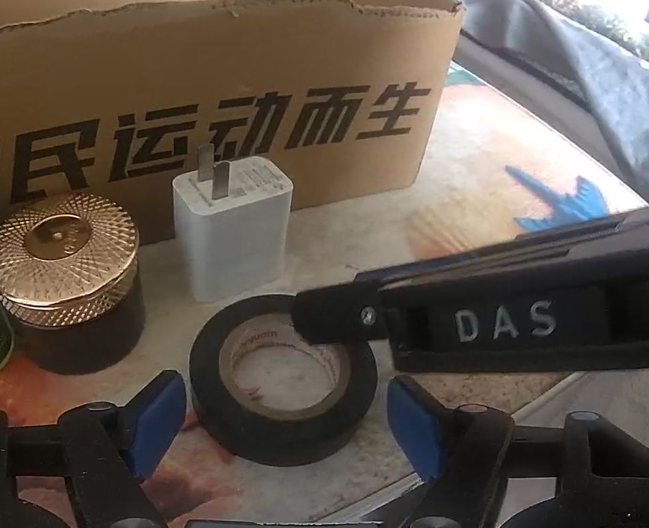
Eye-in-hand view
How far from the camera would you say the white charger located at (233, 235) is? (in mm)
186 mm

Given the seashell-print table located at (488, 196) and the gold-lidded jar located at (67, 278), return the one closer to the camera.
The gold-lidded jar

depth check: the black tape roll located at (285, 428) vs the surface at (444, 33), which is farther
The surface at (444, 33)

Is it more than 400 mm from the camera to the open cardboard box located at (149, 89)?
Nope

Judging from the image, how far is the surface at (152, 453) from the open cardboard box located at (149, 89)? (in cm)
12.5 cm

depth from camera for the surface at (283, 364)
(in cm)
17.9 cm

